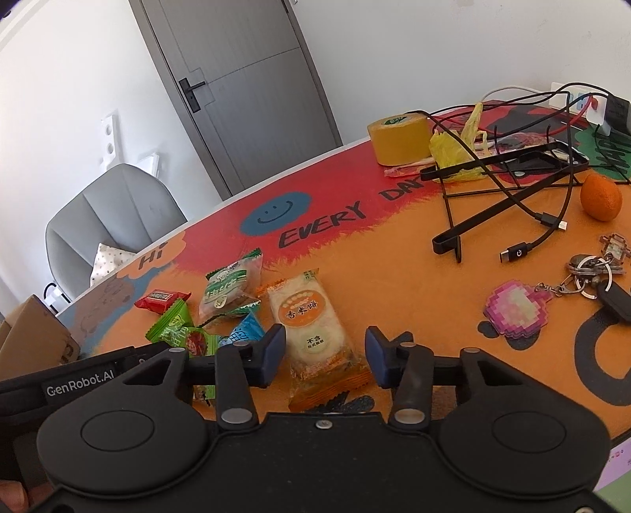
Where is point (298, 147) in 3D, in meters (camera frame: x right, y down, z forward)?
(-0.159, -0.705, 1.743)

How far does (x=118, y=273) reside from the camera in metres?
0.402

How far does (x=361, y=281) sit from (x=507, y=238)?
0.383 ft

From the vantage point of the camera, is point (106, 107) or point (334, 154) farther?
point (106, 107)

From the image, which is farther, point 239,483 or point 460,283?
point 460,283

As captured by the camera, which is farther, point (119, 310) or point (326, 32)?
point (326, 32)

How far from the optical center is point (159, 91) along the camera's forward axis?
128.2 cm

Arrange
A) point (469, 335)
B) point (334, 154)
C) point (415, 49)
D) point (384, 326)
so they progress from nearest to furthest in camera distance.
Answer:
point (469, 335) < point (384, 326) < point (334, 154) < point (415, 49)

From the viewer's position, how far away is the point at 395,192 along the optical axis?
290 millimetres

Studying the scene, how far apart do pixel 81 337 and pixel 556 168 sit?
616 millimetres

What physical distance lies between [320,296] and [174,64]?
175.1 centimetres

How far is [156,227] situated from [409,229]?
0.805 metres

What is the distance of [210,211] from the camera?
1.434 ft

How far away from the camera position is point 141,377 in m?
0.071

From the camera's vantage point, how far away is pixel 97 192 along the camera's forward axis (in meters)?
0.702

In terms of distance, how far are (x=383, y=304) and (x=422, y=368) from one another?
109 mm

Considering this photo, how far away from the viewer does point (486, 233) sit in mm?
202

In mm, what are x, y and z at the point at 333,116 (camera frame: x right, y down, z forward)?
(57, -895, 1677)

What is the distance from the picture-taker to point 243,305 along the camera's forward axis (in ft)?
0.680

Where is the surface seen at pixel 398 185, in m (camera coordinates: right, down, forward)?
(0.079, -0.080, 0.299)

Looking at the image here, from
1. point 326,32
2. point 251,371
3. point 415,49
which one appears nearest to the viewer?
point 251,371

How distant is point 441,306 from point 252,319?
0.390ft

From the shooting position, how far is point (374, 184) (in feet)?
1.046
